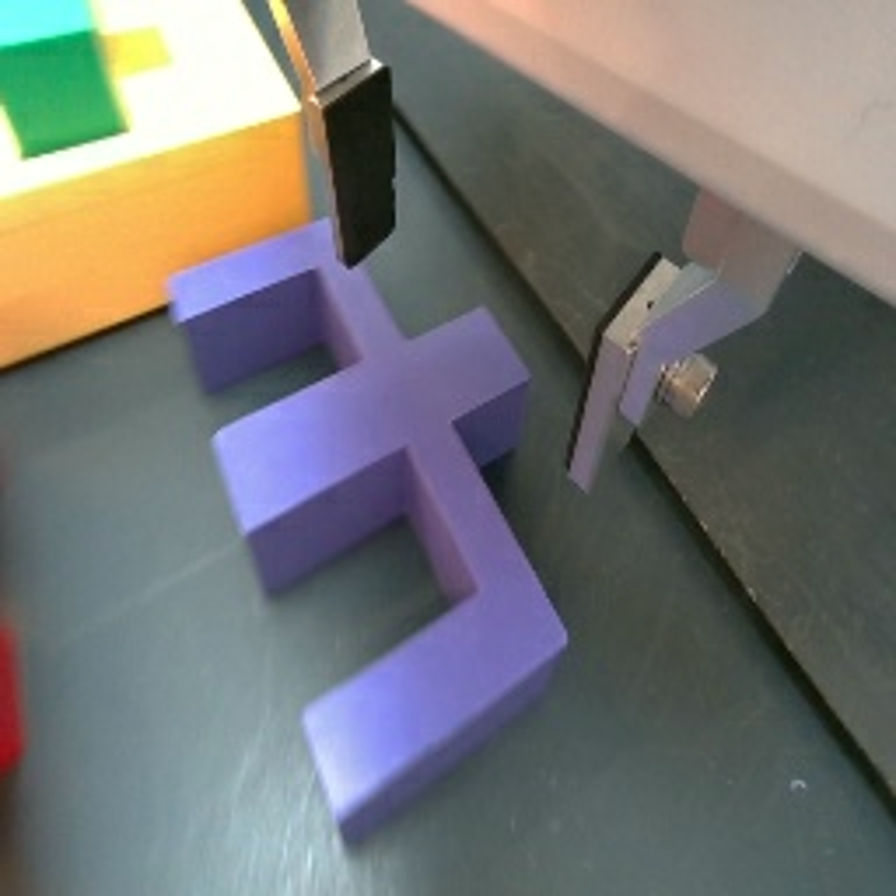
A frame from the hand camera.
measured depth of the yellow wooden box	208mm.
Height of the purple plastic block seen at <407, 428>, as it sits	30mm.
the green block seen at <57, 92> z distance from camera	184mm.
